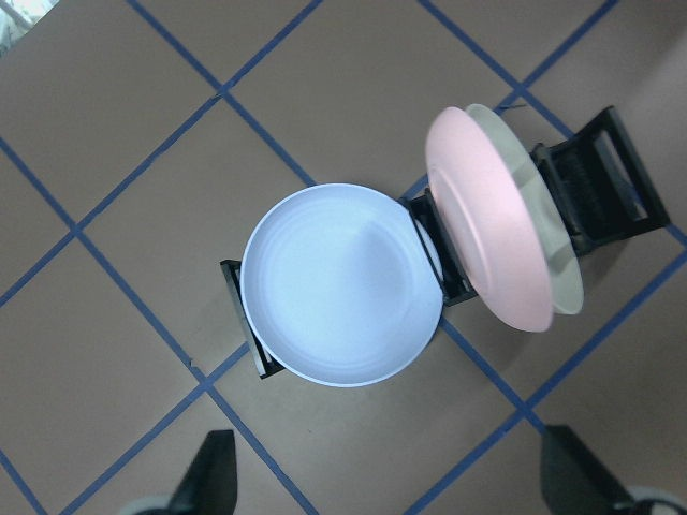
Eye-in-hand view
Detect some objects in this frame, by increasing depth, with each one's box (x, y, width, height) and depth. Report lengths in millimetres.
1. white plate: [426, 107, 127, 225]; 332 mm
2. black dish rack: [220, 106, 451, 273]; 481 mm
3. white plate: [240, 185, 202, 201]; 506 mm

